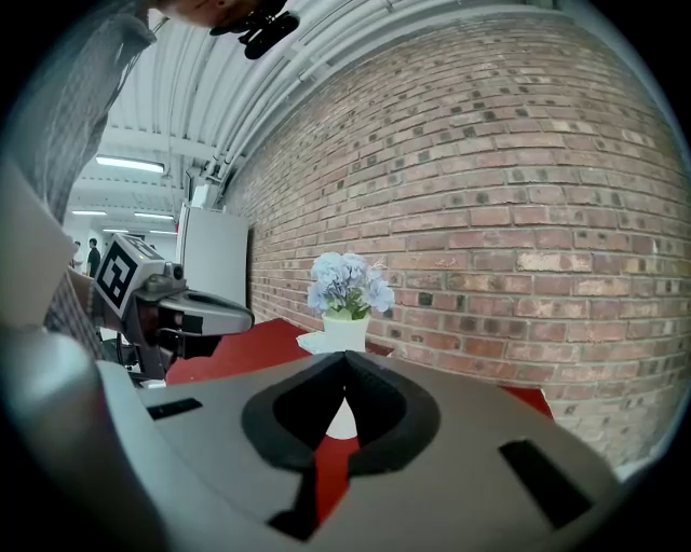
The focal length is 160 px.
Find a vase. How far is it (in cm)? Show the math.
Pixel: (343, 334)
Opposite edges: (324, 331), (365, 334)
Size in the image = √((365 − 324)² + (334 − 331)²) = 41 px
Actual size ≈ 6.4 cm
Depth = focal length × actual size / size in the image = 160 × 6.4 / 41 = 25.0 cm
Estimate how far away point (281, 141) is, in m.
1.081
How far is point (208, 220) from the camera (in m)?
0.978
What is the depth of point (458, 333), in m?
0.389
